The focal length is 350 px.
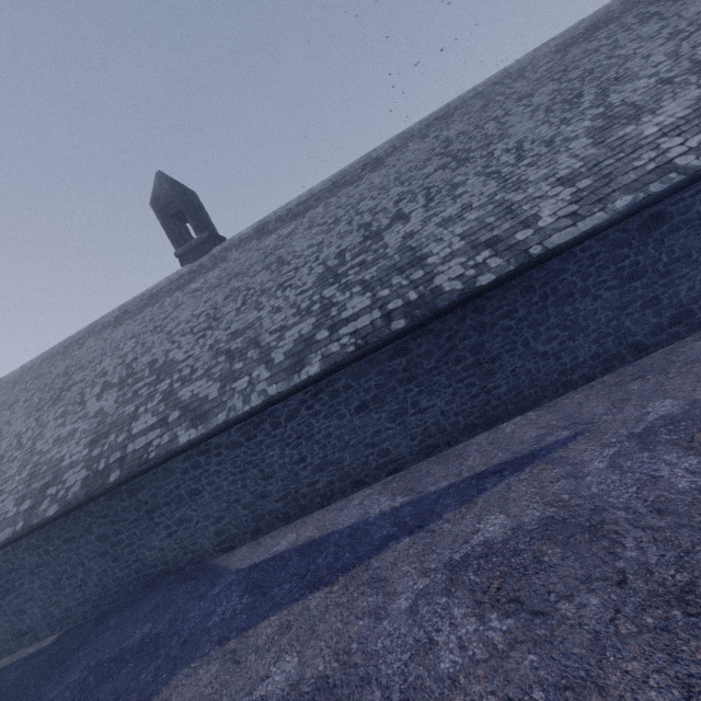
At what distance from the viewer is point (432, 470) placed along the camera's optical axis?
24.1 feet

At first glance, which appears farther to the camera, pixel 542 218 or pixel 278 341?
pixel 278 341

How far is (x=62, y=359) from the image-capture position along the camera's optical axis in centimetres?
1473

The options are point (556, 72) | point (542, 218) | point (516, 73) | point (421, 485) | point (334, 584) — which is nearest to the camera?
point (334, 584)

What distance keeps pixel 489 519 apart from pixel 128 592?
9.54 metres

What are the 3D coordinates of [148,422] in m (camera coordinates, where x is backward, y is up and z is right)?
(-9.44, -1.93, -5.44)

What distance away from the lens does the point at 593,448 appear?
17.7 feet

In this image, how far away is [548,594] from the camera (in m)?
3.63

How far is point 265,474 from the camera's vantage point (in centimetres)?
838

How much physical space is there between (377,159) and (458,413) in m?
10.3

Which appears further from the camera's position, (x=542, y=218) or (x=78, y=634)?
(x=78, y=634)

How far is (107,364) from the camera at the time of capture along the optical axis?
12656mm

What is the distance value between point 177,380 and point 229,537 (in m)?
4.45

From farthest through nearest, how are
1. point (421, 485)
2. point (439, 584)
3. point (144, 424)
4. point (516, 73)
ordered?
1. point (516, 73)
2. point (144, 424)
3. point (421, 485)
4. point (439, 584)

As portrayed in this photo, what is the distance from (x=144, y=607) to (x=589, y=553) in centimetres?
945

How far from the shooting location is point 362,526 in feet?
22.0

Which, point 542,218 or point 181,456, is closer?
point 542,218

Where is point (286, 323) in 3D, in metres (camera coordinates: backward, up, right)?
(-9.47, 0.72, -1.73)

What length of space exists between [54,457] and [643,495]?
45.3ft

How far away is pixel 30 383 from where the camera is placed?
575 inches

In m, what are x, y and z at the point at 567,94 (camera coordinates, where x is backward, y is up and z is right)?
(-10.02, 7.31, 6.21)

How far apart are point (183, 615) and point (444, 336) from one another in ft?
25.4

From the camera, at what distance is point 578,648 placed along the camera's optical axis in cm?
304
